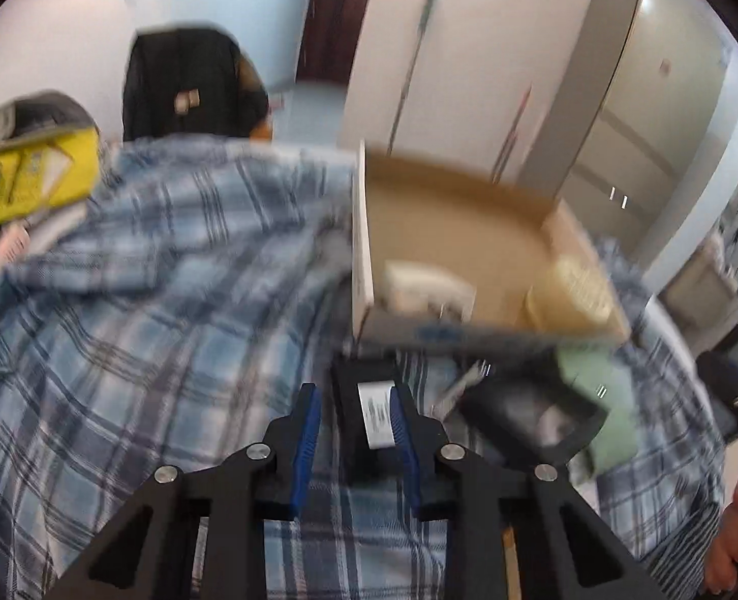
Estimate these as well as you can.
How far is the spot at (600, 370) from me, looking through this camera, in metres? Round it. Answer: 0.19 m
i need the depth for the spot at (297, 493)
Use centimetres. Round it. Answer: 7 cm
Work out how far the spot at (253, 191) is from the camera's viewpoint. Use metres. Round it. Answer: 0.25 m
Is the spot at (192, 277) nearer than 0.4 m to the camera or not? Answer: Yes
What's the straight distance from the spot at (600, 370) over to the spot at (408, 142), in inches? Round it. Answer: 58 in
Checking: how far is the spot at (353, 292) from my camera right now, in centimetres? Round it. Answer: 20 cm
